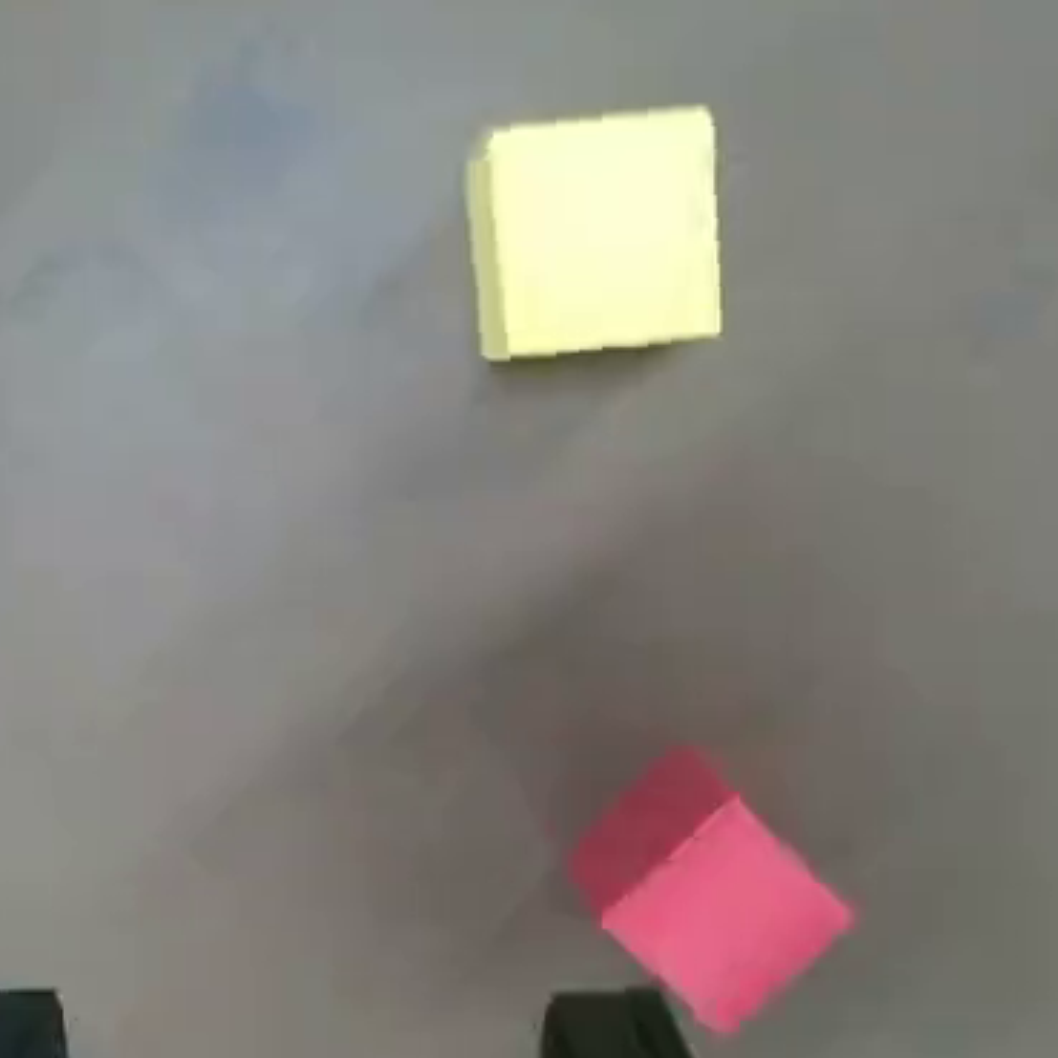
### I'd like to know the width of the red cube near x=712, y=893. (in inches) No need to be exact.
around 3 inches

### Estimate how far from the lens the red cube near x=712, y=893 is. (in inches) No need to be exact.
around 14 inches

